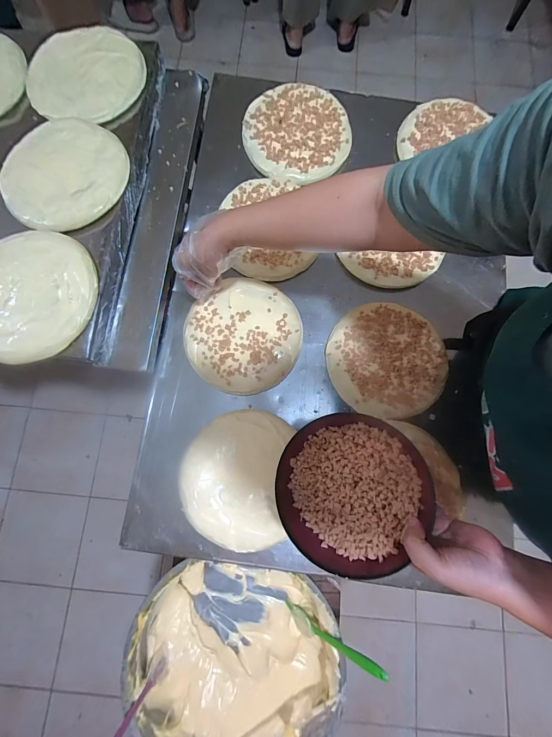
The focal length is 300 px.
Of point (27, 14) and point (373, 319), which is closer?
point (373, 319)

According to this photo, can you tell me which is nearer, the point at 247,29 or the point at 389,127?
the point at 389,127

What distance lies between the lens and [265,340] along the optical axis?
51.1 cm

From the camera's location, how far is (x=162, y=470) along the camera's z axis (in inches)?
19.27

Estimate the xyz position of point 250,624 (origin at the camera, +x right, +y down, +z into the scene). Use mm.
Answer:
(-54, 548, 654)

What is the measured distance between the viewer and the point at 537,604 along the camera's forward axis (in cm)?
25.6

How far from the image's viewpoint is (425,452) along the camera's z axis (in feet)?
1.551

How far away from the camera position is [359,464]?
0.363 m

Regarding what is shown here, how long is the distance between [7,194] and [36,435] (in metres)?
1.012

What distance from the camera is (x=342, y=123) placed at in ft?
1.932

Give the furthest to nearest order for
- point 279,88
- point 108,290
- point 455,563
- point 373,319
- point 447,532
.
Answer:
point 279,88 > point 373,319 > point 108,290 > point 447,532 > point 455,563

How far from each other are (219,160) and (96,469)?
1113mm

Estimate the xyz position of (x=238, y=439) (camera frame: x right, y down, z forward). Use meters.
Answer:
(-0.060, 0.111, 0.478)

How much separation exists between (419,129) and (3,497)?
1670 millimetres

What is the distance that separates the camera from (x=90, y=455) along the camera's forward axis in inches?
45.71

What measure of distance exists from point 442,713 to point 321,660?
0.858m

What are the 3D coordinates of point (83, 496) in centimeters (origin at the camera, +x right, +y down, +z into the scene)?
(-70.9, 47.0, 112.1)

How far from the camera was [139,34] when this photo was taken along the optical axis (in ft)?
4.878

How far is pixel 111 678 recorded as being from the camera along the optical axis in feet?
3.289

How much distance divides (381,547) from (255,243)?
0.385m

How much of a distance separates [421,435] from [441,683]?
118.5 centimetres

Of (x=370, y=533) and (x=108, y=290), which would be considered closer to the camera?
(x=370, y=533)

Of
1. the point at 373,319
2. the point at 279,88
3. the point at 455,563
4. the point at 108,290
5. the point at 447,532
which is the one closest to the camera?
the point at 455,563
